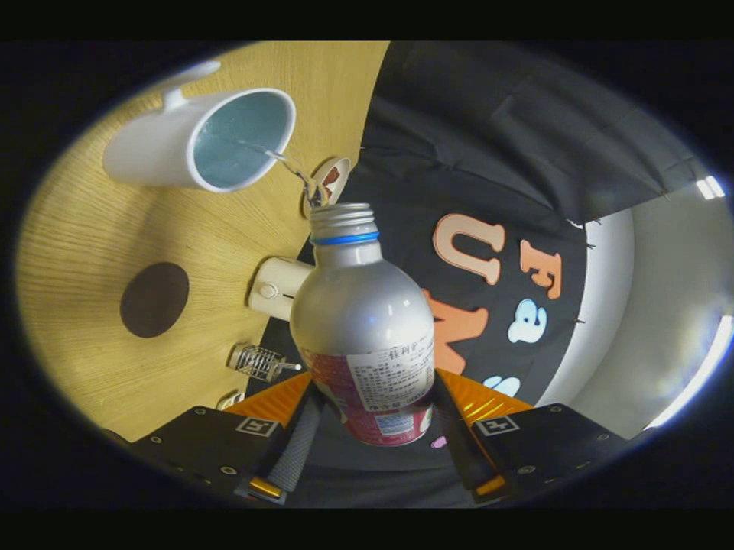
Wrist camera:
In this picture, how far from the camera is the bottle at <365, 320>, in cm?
9.1 centimeters
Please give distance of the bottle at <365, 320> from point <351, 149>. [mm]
736 millimeters
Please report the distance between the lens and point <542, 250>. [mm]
870 millimeters
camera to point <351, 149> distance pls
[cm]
66.7 centimeters
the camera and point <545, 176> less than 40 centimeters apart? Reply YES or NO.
NO
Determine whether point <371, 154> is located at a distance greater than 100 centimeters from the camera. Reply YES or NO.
NO
